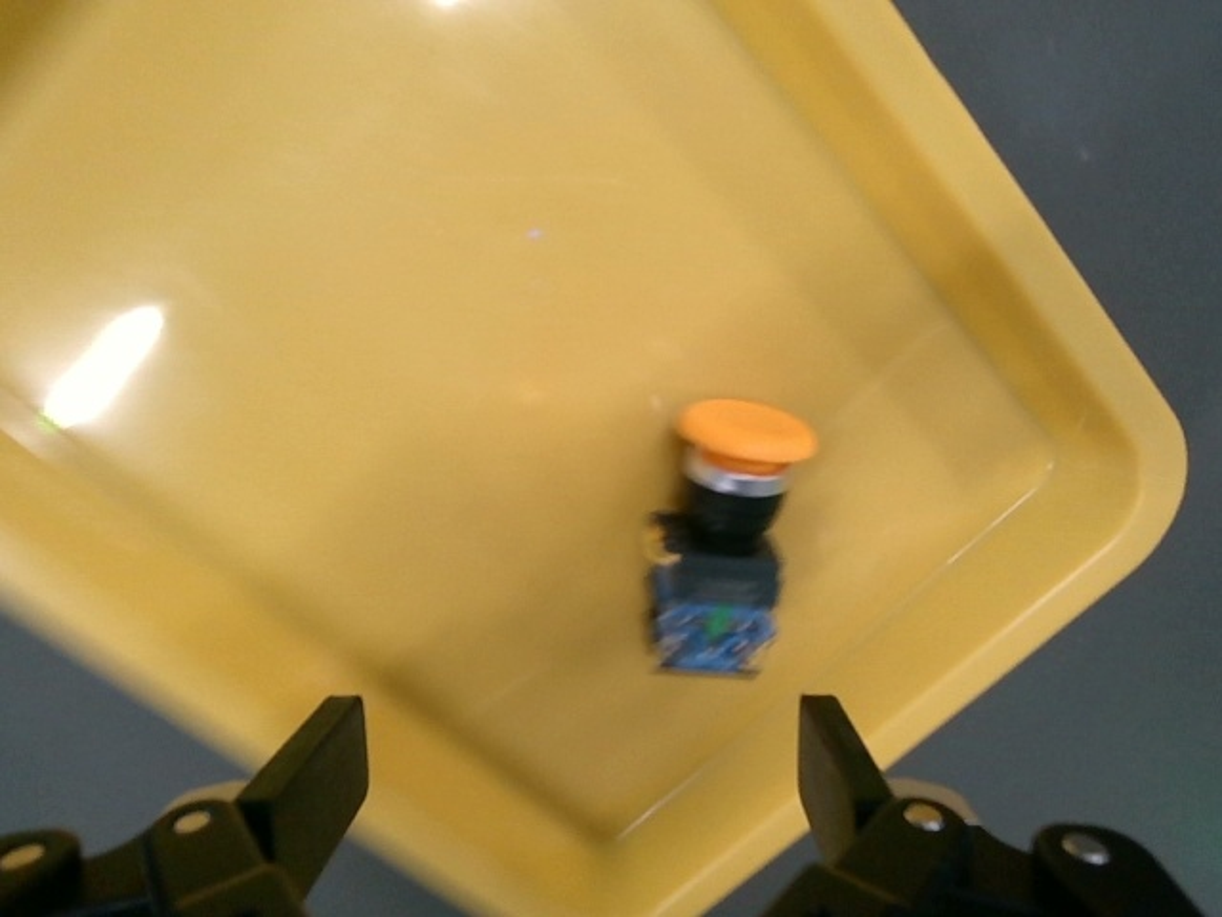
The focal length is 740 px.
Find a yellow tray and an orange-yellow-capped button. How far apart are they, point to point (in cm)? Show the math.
Yellow tray: pixel (447, 247), depth ≈ 21.0 cm
Orange-yellow-capped button: pixel (749, 438), depth ≈ 20.6 cm
Difference in the image plane ≈ 10.1 cm
Depth difference = 21.0 - 20.6 = 0.4 cm
Straight-line distance = sqrt(difference in the image plane^2 + depth difference^2) = sqrt(10.1^2 + 0.4^2) = 10.1 cm
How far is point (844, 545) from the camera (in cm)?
25.3
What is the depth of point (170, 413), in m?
0.22
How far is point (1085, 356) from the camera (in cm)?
21.1
